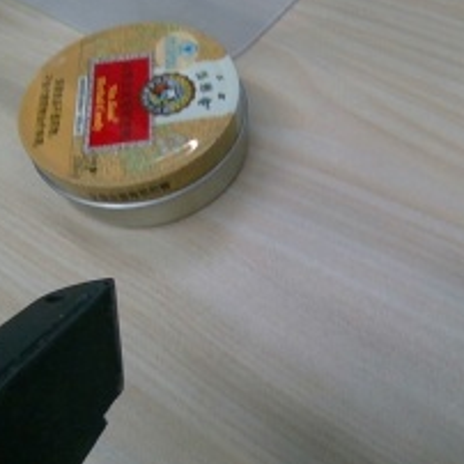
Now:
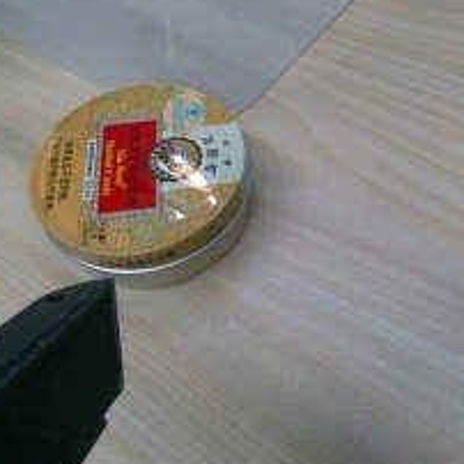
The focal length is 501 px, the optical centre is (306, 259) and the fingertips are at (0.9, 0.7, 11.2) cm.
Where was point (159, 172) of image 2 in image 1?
[152, 107]
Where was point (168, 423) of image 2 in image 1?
[165, 358]
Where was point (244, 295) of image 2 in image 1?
[242, 232]
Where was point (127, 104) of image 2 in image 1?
[118, 43]
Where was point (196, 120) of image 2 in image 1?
[189, 56]
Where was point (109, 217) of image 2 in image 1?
[100, 150]
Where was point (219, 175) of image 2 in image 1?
[213, 108]
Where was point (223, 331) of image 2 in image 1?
[221, 269]
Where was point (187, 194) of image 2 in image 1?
[180, 126]
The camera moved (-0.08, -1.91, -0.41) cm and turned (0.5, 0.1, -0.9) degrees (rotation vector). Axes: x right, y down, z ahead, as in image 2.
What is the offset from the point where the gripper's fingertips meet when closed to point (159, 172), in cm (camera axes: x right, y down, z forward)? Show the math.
In image 1: (152, 107)
Lens distortion: small
Corrected for the turn = (152, 107) rotated by (-0.5, -0.1, 0.9) degrees = (154, 109)
Shift in y = 109 - 172 = -63 px
Pixels from centre = 109 - 259 = -150 px
Depth = (focal length × move down - pixels from centre × move ahead) / shift = (501 × (-1.91) - (-150) × (-0.41)) / (-63) = (-956.91 - 61.5) / (-63) = -1018.41 / (-63) = 16.2 cm
Right of the camera = (x - centre x) × depth / focal length = (159 - 306) × 16.2 / 501 = -4.8 cm
Down from the camera = (y - centre y) × depth / focal length = (172 - 259) × 16.2 / 501 = -2.8 cm
Offset = (right, down, depth) - fingertips = (-4.8, -2.8, 16.2) - (0.9, 0.7, 11.2) = (-5.7, -3.5, 5.0) cm
If I closed now, would that point be between the fingertips? no
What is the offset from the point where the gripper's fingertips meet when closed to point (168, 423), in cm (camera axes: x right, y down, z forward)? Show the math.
In image 1: (165, 358)
Lens distortion: small
Corrected for the turn = (165, 358) rotated by (-0.5, -0.1, 0.9) degrees = (162, 360)
Shift in y = 360 - 423 = -63 px
Pixels from centre = 360 - 259 = 101 px
Depth = (focal length × move down - pixels from centre × move ahead) / shift = (501 × (-1.91) - 101 × (-0.41)) / (-63) = (-956.91 - (-41.41)) / (-63) = -915.5 / (-63) = 14.5 cm
Right of the camera = (x - centre x) × depth / focal length = (168 - 306) × 14.5 / 501 = -4.0 cm
Down from the camera = (y - centre y) × depth / focal length = (423 - 259) × 14.5 / 501 = 4.7 cm
Offset = (right, down, depth) - fingertips = (-4.0, 4.7, 14.5) - (0.9, 0.7, 11.2) = (-4.9, 4.0, 3.3) cm
If I closed now, would that point be between the fingertips? no
